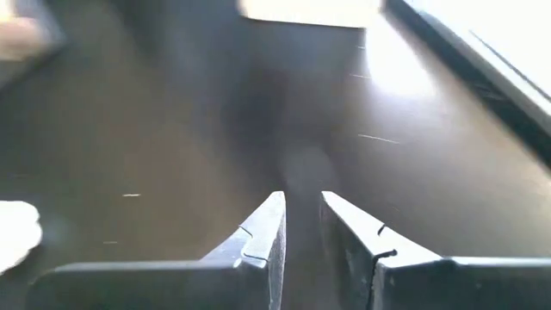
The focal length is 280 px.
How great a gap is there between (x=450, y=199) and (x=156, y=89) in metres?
0.329

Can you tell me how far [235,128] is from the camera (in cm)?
29.5

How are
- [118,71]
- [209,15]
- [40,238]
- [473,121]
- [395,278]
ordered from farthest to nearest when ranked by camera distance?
[209,15]
[118,71]
[473,121]
[40,238]
[395,278]

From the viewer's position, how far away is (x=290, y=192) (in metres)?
0.260

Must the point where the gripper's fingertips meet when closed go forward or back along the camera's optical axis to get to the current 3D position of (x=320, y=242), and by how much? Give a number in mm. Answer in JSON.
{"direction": "forward", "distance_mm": 129}

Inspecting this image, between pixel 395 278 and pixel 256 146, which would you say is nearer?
pixel 395 278

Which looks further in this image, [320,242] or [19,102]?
[19,102]

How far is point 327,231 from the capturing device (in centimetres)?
9.3

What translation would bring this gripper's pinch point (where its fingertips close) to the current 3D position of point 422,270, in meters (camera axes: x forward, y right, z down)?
(-0.065, 0.012, 0.000)

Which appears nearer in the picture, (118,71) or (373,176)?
(373,176)

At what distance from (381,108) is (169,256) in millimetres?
259

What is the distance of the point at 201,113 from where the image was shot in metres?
0.305

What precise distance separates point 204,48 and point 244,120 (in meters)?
0.128

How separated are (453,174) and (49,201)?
0.382m

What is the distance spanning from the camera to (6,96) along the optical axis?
1.029 feet

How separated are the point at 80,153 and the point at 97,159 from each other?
21 mm

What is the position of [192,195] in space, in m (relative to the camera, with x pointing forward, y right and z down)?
(0.257, -0.081, 0.037)

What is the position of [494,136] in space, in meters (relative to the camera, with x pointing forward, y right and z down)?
(0.293, 0.227, -0.021)

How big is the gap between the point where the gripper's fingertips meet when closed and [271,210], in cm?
2.7

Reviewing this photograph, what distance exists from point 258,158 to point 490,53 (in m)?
0.295

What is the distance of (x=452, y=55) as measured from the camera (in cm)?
33.8

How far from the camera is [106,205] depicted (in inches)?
9.95

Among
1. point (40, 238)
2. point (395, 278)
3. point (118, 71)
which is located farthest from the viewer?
point (118, 71)

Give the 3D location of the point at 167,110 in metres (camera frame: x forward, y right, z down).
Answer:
(0.306, -0.124, -0.050)

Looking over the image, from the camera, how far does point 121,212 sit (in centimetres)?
25.0

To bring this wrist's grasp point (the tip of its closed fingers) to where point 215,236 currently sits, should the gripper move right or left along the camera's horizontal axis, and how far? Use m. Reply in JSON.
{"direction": "left", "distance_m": 0.066}

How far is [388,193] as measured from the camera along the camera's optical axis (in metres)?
0.260
